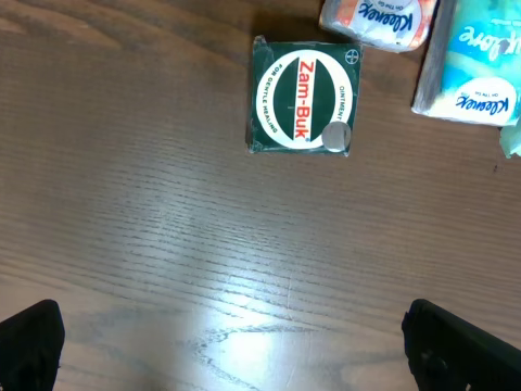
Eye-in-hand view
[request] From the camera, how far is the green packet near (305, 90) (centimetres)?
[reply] approx. 20.0 centimetres
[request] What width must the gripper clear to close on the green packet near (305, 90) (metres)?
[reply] approx. 0.059 metres
